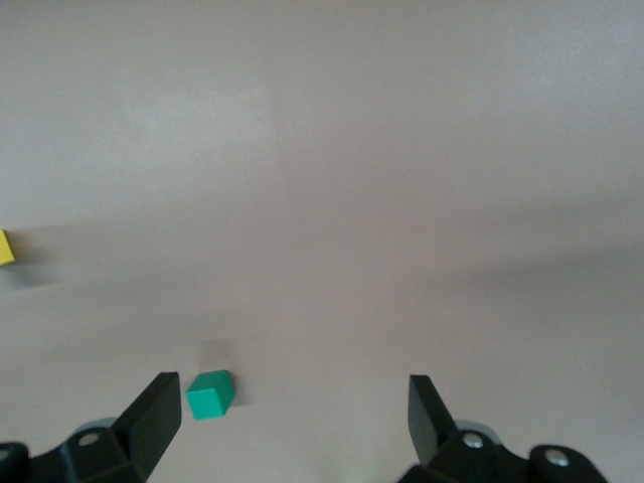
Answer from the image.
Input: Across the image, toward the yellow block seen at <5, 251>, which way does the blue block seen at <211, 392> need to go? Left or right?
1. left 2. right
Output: 1.
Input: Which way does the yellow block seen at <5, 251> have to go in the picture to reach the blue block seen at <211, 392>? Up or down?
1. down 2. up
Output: 1.
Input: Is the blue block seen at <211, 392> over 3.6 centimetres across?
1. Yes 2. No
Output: 1.
